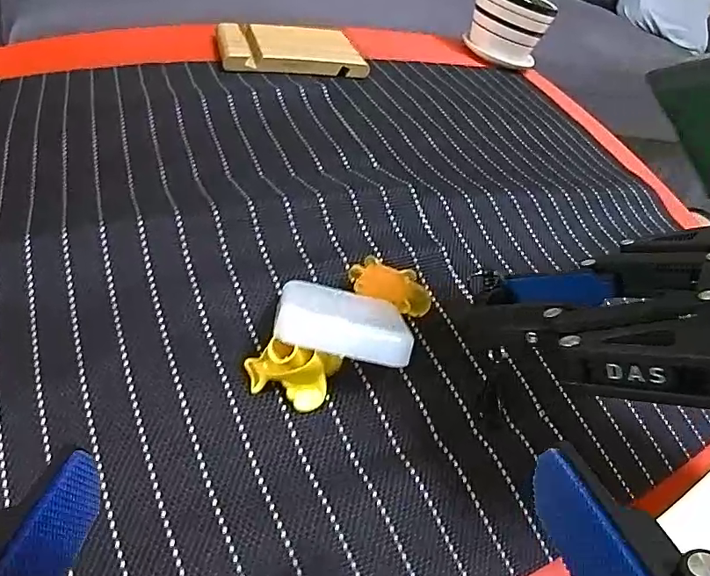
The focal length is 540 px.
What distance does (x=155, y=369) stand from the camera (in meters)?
0.218

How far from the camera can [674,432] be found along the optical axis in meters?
0.265

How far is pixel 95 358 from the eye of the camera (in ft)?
0.699

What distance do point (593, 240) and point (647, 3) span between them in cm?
136.9

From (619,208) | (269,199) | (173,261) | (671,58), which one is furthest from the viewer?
(671,58)

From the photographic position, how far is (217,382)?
0.222 meters

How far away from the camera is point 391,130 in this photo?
0.401 m

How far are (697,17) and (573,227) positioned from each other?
5.327 ft

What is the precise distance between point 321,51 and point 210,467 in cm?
37.3

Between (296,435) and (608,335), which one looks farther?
(296,435)

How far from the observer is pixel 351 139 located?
0.377 metres

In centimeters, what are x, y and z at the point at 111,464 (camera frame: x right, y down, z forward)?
(-9.3, 6.7, 18.4)

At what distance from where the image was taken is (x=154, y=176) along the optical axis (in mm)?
302

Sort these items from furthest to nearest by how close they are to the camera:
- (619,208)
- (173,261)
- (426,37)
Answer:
(426,37) > (619,208) > (173,261)

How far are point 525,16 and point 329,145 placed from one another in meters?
0.320

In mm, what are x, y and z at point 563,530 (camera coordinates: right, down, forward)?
(43, 48, 95)

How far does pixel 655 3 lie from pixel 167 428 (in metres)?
1.690

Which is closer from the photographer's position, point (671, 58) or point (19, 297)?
point (19, 297)

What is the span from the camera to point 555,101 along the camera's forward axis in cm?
54.5

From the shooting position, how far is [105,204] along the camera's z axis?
27.2 cm

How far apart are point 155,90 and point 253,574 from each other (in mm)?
342

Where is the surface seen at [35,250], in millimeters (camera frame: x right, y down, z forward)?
(-158, -20, 235)

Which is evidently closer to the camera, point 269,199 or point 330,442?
point 330,442
